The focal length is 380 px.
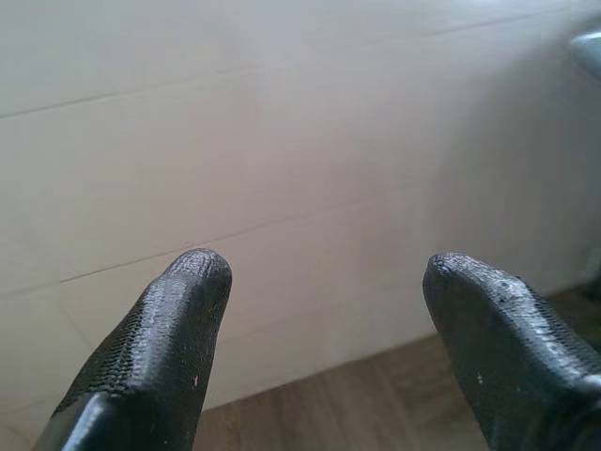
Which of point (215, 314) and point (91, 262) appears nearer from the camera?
point (215, 314)

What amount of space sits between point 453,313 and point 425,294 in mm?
18

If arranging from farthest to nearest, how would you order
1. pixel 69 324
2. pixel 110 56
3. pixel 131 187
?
pixel 69 324 → pixel 131 187 → pixel 110 56

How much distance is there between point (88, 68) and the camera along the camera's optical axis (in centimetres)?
41.6

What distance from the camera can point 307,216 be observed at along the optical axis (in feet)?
2.040

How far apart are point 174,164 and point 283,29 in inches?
8.63

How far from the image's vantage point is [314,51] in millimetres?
473

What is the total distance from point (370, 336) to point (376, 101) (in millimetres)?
546

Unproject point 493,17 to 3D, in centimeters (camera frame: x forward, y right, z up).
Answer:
(52.1, 26.5, 28.9)

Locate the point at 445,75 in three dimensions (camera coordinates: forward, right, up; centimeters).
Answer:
(54.9, 20.9, 21.9)

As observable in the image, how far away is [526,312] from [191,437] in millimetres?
65

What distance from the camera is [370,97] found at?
1.744 ft

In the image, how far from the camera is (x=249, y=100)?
48.5 cm

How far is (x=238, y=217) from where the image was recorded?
0.586 metres

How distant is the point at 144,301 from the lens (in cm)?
7.2

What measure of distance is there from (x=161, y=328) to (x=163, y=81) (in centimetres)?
44.6

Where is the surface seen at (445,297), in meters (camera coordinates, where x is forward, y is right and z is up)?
(0.091, 0.034, -0.017)

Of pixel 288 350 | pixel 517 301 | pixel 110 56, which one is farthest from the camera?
pixel 288 350

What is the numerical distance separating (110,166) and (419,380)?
75.7cm

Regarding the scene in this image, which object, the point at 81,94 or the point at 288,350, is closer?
the point at 81,94

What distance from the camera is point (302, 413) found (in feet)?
2.717

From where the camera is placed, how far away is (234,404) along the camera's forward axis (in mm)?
853

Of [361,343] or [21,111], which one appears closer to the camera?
[21,111]
